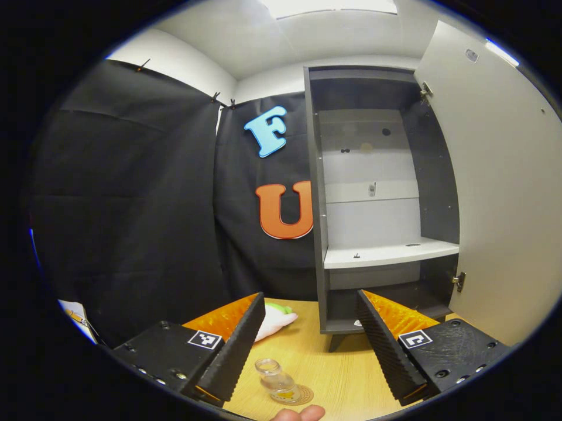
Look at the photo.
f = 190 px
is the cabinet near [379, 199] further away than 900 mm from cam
No
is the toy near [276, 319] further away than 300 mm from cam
Yes
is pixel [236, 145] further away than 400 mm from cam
Yes
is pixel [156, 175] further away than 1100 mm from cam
No
